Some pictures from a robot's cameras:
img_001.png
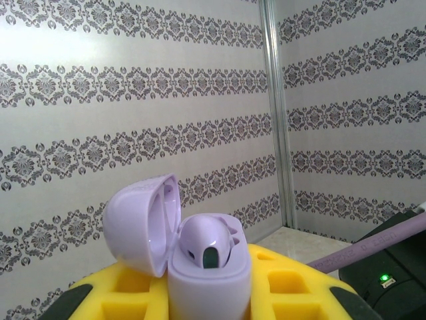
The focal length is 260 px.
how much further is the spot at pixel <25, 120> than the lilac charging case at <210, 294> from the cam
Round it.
39 centimetres.

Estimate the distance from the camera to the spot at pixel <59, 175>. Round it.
48 centimetres.

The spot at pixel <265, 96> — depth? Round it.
84 centimetres.

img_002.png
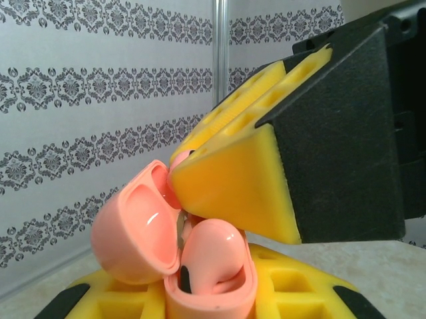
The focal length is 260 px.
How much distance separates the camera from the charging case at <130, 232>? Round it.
5 centimetres.

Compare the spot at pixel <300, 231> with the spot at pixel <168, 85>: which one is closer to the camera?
The spot at pixel <300, 231>.

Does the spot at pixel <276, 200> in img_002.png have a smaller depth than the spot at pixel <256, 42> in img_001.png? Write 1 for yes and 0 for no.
1

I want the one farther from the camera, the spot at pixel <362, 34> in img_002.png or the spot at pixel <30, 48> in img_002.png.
The spot at pixel <30, 48> in img_002.png.

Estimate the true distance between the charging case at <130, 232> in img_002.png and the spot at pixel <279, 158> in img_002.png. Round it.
4 centimetres.

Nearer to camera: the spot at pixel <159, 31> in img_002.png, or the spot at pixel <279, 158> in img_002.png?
The spot at pixel <279, 158> in img_002.png.

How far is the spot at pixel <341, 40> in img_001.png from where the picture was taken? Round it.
68 centimetres.

